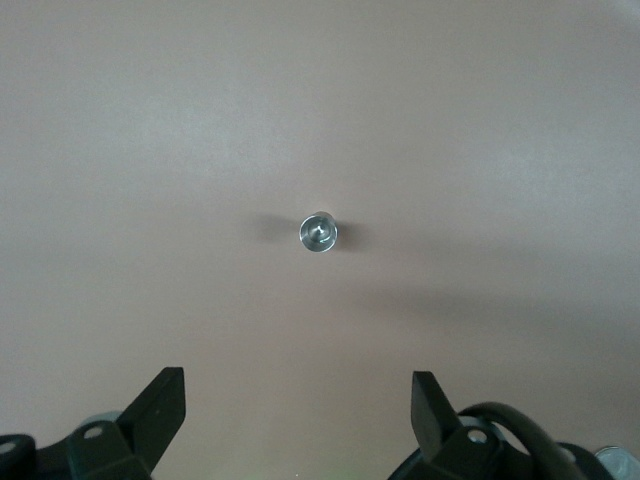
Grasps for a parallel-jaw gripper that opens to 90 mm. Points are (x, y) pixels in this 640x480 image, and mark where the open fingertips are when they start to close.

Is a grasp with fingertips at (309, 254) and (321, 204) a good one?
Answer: Yes

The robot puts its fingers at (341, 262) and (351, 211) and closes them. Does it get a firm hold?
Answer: No

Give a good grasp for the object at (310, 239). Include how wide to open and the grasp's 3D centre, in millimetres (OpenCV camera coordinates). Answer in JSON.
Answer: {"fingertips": [[294, 224], [343, 237]], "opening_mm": 70, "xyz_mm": [-5, -18, 530]}

